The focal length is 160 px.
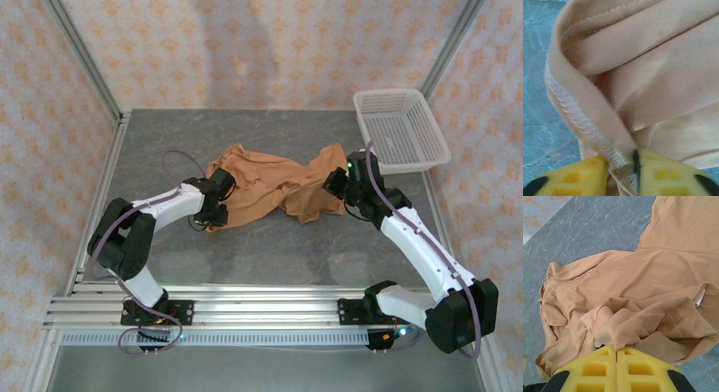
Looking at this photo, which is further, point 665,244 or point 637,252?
point 637,252

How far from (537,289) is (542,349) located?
19.2cm

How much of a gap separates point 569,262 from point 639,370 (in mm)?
412

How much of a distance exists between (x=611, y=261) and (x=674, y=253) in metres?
0.13

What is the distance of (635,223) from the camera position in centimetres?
33.2

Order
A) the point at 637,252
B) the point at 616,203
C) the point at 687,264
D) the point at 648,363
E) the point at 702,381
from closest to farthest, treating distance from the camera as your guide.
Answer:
the point at 648,363 < the point at 702,381 < the point at 687,264 < the point at 637,252 < the point at 616,203

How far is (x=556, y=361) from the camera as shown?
371 mm

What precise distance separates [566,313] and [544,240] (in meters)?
0.31

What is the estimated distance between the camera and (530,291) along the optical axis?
0.54 metres

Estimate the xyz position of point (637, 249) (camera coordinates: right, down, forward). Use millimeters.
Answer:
(32, -88, 317)

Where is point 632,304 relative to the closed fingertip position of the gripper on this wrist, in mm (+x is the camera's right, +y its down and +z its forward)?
(22, -16, 184)

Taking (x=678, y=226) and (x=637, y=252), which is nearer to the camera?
(x=678, y=226)

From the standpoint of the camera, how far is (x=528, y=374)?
472mm

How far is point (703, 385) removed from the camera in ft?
0.74

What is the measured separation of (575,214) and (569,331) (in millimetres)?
326

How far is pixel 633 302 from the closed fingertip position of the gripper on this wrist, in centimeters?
20.6

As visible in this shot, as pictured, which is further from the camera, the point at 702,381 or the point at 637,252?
the point at 637,252

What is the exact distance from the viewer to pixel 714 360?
224 millimetres

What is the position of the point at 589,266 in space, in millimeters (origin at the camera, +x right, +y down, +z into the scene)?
(-75, -64, 374)

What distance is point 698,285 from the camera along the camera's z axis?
0.806 ft

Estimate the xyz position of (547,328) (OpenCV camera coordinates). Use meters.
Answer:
(-0.198, 0.094, 0.424)

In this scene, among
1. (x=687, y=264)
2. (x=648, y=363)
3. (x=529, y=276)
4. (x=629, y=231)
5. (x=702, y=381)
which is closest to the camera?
(x=648, y=363)

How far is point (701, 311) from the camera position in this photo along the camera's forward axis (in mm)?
233

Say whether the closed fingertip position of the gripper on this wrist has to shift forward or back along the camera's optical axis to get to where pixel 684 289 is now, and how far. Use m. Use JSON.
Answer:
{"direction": "forward", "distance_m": 0.160}

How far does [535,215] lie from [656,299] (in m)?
0.49

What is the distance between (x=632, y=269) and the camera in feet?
1.04

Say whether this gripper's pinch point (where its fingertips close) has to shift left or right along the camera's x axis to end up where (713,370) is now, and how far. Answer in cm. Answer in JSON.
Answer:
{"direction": "right", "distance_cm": 13.0}
